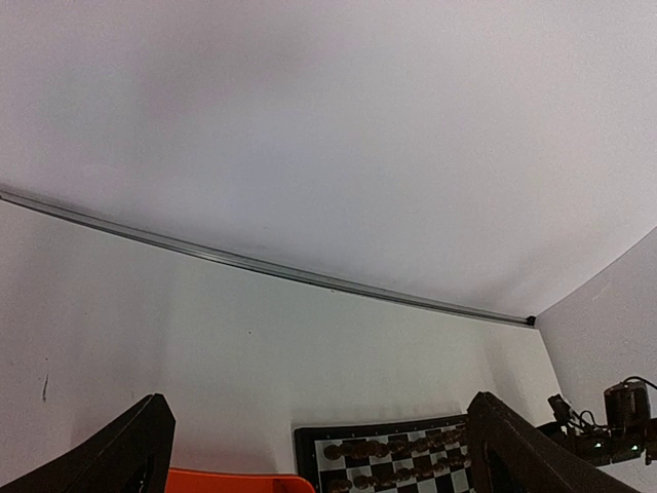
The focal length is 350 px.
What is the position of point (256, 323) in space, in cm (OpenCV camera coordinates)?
(-7.1, 9.2, 38.4)

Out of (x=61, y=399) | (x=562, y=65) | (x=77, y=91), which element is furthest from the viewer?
(x=562, y=65)

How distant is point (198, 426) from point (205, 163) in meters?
0.256

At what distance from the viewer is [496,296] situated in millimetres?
651

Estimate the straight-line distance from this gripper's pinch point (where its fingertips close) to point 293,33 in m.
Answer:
0.269

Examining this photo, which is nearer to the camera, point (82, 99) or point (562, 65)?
point (82, 99)

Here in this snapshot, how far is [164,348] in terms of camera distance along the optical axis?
1.016 feet

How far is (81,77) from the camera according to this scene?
238mm

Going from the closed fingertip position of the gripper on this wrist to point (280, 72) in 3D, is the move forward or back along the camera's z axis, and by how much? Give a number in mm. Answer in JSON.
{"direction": "forward", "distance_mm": 179}

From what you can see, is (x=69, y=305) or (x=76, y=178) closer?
(x=69, y=305)

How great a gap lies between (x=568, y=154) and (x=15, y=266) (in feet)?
2.175

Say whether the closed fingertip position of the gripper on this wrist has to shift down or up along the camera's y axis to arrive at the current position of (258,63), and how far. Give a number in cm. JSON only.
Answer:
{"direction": "up", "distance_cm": 20.1}

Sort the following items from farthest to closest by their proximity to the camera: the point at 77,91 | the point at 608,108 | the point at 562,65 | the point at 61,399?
1. the point at 608,108
2. the point at 562,65
3. the point at 77,91
4. the point at 61,399

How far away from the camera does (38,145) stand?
276 mm

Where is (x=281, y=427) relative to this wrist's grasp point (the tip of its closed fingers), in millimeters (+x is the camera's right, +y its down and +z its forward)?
(-37, 136, 226)

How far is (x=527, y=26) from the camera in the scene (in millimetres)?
244

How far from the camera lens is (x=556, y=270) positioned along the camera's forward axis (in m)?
0.615

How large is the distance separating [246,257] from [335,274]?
0.134 metres

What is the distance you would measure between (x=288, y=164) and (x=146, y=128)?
0.148 meters

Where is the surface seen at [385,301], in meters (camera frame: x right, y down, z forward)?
(0.102, 0.092, 0.520)

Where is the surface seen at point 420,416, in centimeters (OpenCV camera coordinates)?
(13.6, 23.4, 41.4)

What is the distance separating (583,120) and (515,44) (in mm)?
163

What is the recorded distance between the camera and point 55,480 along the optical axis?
1.78 inches

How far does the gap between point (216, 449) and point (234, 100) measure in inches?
12.45

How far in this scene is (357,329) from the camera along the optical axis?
1.501ft

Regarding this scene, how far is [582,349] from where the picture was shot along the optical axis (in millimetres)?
652

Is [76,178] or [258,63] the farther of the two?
[76,178]
